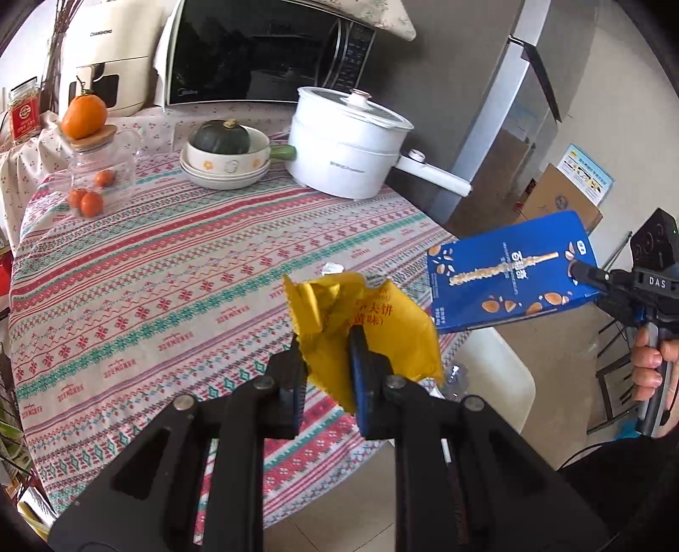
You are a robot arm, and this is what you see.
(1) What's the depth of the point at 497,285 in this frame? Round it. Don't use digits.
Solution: twenty centimetres
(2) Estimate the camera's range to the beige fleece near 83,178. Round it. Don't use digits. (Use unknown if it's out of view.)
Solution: unknown
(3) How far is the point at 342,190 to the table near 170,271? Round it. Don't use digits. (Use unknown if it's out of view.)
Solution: thirty-two centimetres
